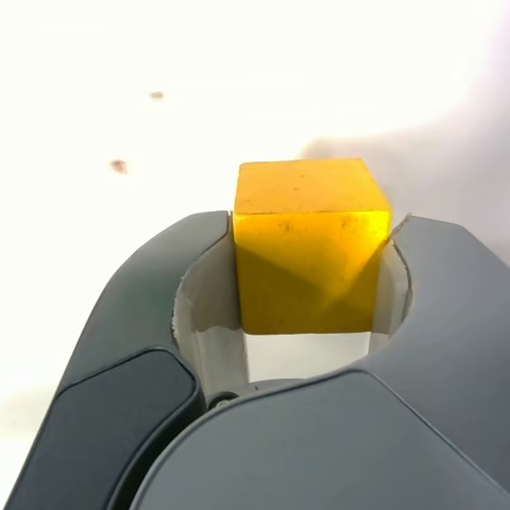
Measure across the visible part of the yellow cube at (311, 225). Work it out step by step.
Physical size ≈ 5.1 cm
Opposite edges: (310, 159), (314, 332)
Apparent size = sqrt((314 - 310)^2 + (332 - 159)^2) = 173 px
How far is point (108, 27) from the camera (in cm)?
17.2
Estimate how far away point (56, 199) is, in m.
0.216
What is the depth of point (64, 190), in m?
0.213
